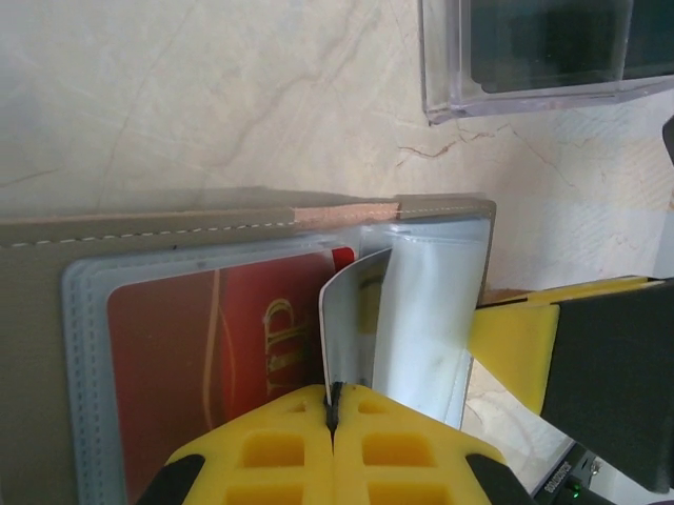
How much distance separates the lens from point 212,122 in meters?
0.080

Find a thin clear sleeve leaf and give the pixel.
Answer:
(353,326)

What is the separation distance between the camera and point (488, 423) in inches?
8.41

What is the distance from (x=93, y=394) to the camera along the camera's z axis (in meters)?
0.071

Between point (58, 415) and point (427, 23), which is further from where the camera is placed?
point (427, 23)

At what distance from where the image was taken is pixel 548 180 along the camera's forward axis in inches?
7.90

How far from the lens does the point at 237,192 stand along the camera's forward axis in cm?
8.7

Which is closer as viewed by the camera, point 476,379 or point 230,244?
point 230,244

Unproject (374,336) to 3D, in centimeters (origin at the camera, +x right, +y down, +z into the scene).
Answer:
(1.3, 2.5, 12.3)

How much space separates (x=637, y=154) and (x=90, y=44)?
36.6cm

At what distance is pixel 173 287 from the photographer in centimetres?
7.7

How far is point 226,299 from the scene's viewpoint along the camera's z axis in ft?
0.277

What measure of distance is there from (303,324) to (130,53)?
66 millimetres

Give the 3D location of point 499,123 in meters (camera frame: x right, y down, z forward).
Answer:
(0.065, -0.050, 0.157)

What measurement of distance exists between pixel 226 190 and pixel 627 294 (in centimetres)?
11.3

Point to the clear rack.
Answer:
(548,53)

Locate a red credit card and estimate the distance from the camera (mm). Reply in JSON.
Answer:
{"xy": [211, 358], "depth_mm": 84}

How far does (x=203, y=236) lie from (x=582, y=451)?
40.0 cm

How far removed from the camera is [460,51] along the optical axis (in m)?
0.130
